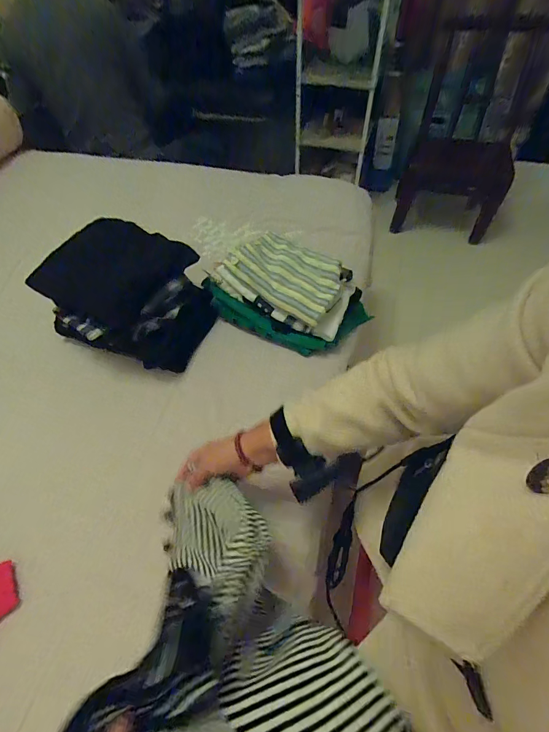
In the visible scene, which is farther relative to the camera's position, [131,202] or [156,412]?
[131,202]

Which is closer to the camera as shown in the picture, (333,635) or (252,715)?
(252,715)

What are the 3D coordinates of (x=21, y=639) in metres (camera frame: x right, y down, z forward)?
(-0.362, 0.392, 0.504)

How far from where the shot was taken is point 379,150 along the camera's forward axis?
1.958 meters

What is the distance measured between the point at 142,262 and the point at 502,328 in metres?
0.652

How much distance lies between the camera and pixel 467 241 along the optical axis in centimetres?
160.1

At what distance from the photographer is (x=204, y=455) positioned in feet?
1.647

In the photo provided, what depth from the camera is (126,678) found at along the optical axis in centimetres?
22.0

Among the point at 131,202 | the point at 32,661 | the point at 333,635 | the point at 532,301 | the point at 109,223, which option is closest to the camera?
the point at 532,301

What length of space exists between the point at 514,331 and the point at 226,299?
56.2 centimetres

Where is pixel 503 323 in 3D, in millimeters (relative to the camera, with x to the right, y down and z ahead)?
(172, -32, 264)

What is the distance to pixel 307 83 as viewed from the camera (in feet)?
4.747

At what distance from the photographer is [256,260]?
2.313 ft

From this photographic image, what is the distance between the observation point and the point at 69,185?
1157mm

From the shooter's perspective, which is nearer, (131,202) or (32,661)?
(32,661)

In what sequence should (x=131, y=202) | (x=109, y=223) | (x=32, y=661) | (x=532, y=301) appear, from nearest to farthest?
1. (x=532, y=301)
2. (x=32, y=661)
3. (x=109, y=223)
4. (x=131, y=202)

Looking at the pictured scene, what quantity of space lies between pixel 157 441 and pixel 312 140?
173.1 centimetres

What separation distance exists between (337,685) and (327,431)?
221mm

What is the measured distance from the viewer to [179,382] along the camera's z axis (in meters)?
0.692

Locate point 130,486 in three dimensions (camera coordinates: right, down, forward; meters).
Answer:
(-0.258, 0.215, 0.630)

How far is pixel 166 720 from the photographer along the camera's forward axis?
0.747ft

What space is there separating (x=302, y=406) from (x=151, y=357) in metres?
0.384

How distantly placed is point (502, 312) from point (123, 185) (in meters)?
1.235
